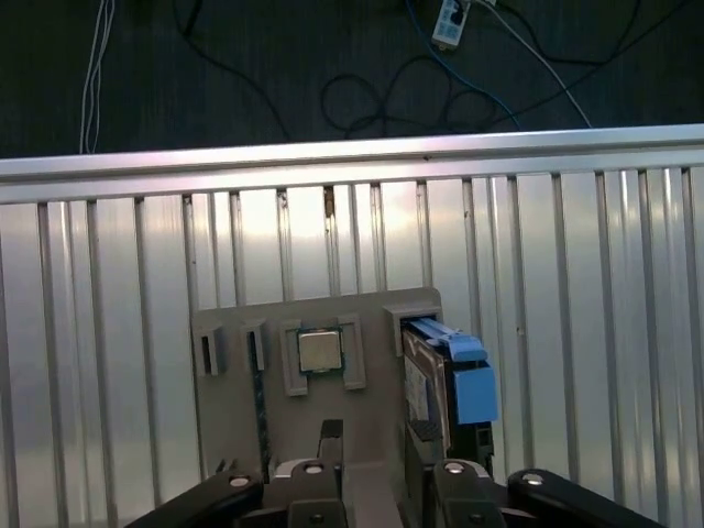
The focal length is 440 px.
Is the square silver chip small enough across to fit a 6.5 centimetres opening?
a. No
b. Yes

b

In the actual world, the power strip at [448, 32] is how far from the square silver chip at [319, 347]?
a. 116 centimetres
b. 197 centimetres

a

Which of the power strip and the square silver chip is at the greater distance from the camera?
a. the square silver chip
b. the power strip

b

